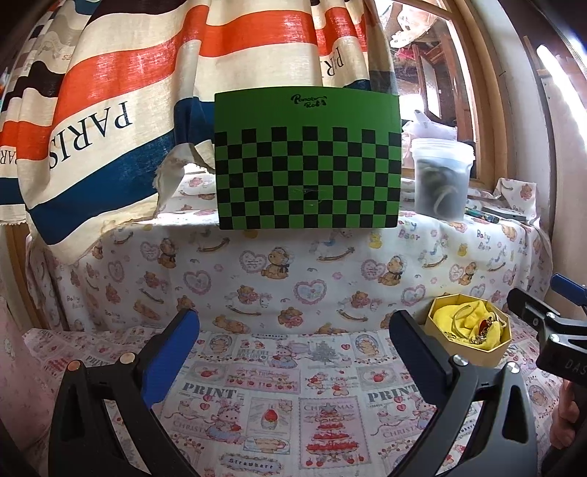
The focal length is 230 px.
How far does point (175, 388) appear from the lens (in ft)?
0.535

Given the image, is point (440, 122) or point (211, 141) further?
point (440, 122)

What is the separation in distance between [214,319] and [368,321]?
19.2cm

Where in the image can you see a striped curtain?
(110, 92)

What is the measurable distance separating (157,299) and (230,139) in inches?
8.56

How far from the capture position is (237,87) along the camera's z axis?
9.88 inches

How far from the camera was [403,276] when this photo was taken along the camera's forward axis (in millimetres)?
239

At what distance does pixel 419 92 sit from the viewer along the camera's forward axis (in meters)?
0.739

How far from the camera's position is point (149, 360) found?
6.2cm

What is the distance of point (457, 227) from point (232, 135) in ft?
0.879

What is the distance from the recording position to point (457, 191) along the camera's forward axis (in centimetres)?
22.4

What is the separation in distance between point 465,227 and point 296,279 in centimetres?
22.0

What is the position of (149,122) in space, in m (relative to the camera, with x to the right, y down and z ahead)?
(-0.171, -0.148, 0.201)

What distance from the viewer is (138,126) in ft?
0.634

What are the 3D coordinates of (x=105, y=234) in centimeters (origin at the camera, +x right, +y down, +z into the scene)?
(-25.0, -1.4, 22.5)

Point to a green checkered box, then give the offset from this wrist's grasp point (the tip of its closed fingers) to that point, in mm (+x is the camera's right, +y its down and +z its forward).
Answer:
(307,162), offset (13, -105, 52)

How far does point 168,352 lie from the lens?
7.3 centimetres

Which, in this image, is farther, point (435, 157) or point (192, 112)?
point (435, 157)

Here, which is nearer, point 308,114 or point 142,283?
point 308,114
